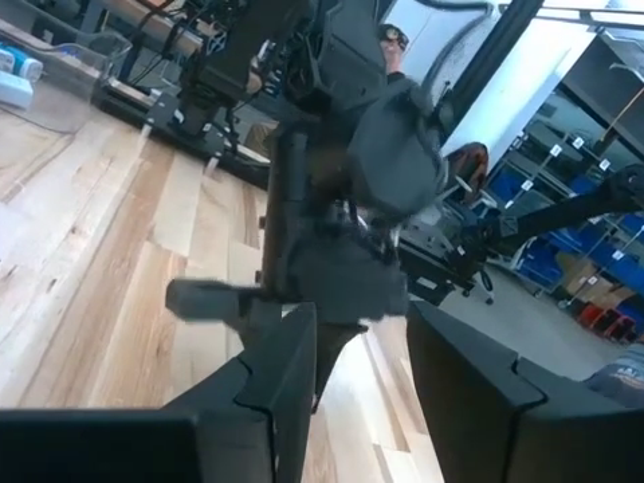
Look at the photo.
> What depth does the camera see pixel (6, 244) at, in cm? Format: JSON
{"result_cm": 32.4}
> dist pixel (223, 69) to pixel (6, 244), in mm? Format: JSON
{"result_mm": 389}
